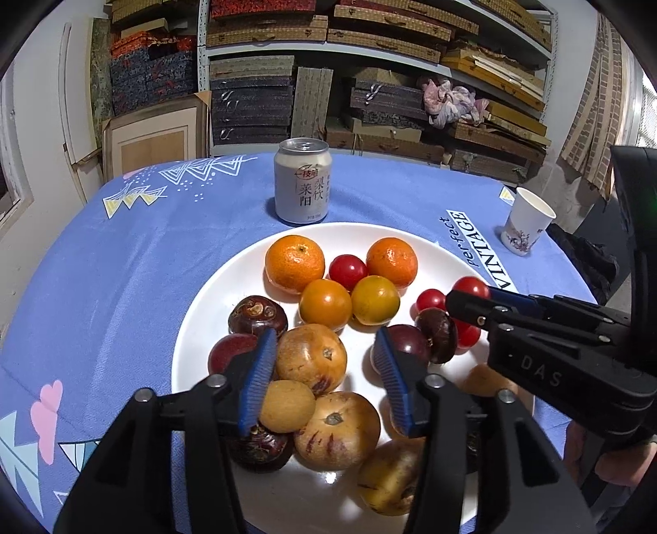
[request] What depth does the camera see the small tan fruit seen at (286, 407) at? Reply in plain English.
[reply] The small tan fruit seen at (286, 407) appears at a camera distance of 4.2 in.
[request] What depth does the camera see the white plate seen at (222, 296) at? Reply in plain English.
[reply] The white plate seen at (222, 296) appears at a camera distance of 7.0 in.
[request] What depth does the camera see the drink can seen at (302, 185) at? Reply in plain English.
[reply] The drink can seen at (302, 185) appears at a camera distance of 10.0 in.
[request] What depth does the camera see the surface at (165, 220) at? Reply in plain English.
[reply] The surface at (165, 220) appears at a camera distance of 11.0 in.
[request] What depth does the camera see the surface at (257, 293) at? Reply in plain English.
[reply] The surface at (257, 293) appears at a camera distance of 7.9 in.
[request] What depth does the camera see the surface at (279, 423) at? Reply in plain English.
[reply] The surface at (279, 423) appears at a camera distance of 4.1 in.
